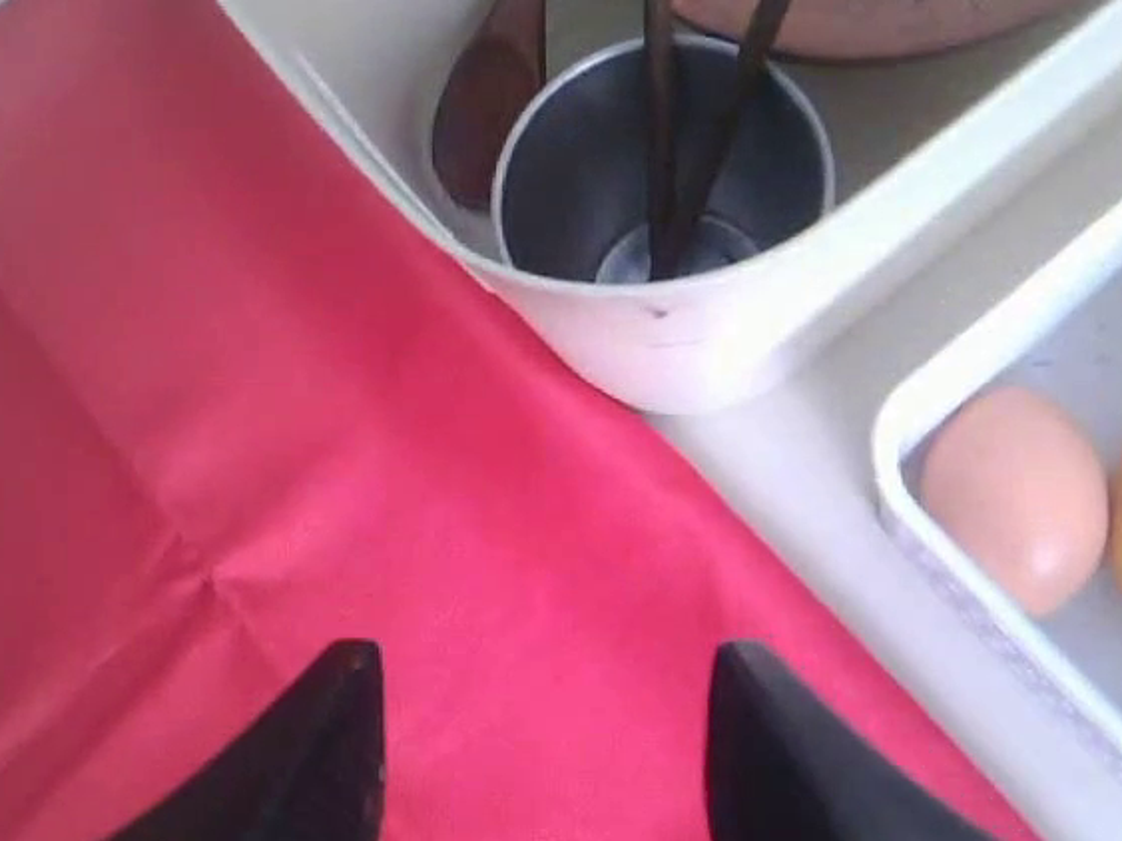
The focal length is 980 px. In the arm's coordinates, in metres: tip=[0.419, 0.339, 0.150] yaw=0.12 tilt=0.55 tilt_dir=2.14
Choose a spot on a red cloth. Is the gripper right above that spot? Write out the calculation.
Red cloth: pixel (230, 429)
Spot straight below the gripper: (672, 627)
Gap right in the picture ~ -0.143 m
Gap up in the picture ~ 0.059 m
Picture right, in the arm's axes = (cos(yaw), sin(yaw)) = (cos(0.12), sin(0.12)) = (0.993, 0.120)
Picture up, in the arm's axes = (-sin(yaw), cos(yaw)) = (-0.120, 0.993)
Move = gap right * picture right + gap up * picture up = -0.143 * (0.993, 0.120) + 0.059 * (-0.120, 0.993) = (-0.149, 0.041) m
New position = tip + move = (0.419, 0.339) + (-0.149, 0.041) = (0.270, 0.380) m
Distance to move = sqrt((-0.149)**2 + 0.041**2) = 0.155 m
Lined up (within 0.02 m)? 0.155 >= 0.02, so no
